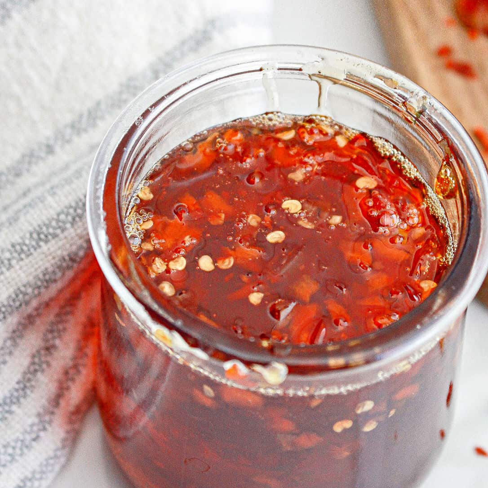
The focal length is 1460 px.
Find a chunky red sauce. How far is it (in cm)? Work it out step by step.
Pixel: (290, 231)
Edges: (130, 216), (448, 246)
Apparent size = √((448 − 130)² + (246 − 216)²) = 319 px
True size ≈ 6.2 cm
Depth = focal length × true size / apparent size = 1460 × 6.2 / 319 = 28.4 cm
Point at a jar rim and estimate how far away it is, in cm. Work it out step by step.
Pixel: (335, 352)
Edges: (116, 122), (478, 287)
Apparent size = √((478 − 116)² + (287 − 122)²) = 398 px
True size ≈ 7.3 cm
Depth = focal length × true size / apparent size = 1460 × 7.3 / 398 = 26.8 cm
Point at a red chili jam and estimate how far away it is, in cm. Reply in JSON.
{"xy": [272, 291], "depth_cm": 27.1}
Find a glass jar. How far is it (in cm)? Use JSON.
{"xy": [285, 397], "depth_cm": 25.6}
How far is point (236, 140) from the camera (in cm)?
30.2
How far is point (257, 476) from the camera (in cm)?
27.0
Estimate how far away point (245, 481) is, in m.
0.271
